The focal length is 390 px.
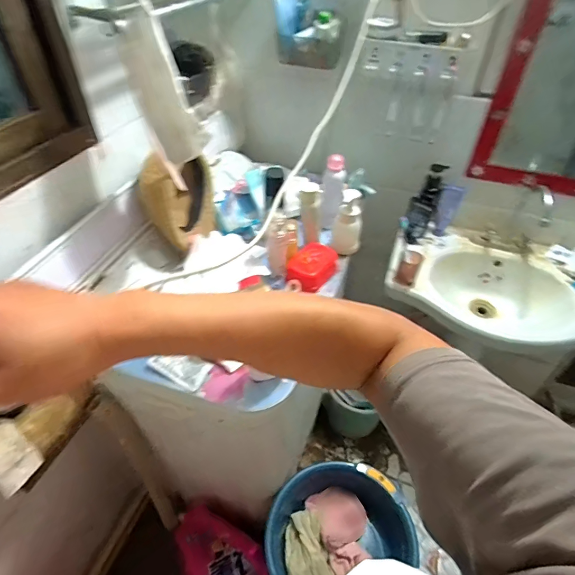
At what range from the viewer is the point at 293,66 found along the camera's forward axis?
42.19 inches

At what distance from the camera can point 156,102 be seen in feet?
2.330

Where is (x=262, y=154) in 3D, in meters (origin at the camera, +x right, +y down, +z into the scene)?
(-0.081, -0.438, 1.295)

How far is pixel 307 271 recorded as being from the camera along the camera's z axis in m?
0.880

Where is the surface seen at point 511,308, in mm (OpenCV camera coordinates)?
(709, 68, 1249)

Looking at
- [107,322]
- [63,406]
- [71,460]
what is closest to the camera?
[107,322]

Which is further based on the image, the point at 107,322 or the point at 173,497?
the point at 173,497

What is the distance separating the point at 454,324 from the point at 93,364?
101.8cm

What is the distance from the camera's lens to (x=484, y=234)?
1.237 metres

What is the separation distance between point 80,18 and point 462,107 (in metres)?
0.882

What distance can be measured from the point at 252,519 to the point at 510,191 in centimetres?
120.1

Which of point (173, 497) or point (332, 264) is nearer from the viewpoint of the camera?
point (332, 264)

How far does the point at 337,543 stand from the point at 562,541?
106.2 centimetres

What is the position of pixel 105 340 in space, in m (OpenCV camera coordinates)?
(-0.111, 0.032, 0.241)

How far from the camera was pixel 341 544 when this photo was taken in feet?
3.509

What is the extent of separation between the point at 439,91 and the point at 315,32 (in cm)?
34.6

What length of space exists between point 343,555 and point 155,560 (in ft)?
2.115

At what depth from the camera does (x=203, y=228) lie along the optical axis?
1.011 m

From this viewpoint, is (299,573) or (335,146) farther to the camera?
(335,146)

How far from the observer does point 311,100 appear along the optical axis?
3.617 feet

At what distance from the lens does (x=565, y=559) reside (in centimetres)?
17.8

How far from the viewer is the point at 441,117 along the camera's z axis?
1038mm

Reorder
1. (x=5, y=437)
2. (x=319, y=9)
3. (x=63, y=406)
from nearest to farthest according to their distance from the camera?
1. (x=5, y=437)
2. (x=63, y=406)
3. (x=319, y=9)
